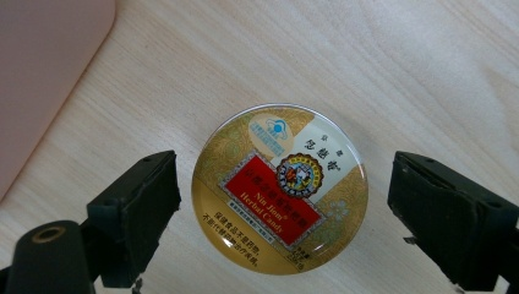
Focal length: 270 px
distance camera the round gold candy tin
Answer: 4.1in
the round gold candy tin, width
Answer: 2.7in
